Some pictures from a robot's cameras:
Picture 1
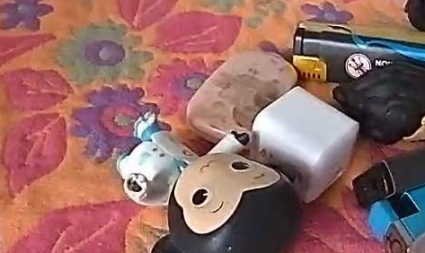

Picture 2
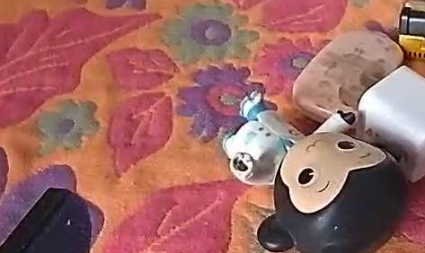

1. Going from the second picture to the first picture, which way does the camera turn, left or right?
Right
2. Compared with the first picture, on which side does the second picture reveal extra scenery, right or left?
Left
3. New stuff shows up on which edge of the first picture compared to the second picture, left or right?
Right
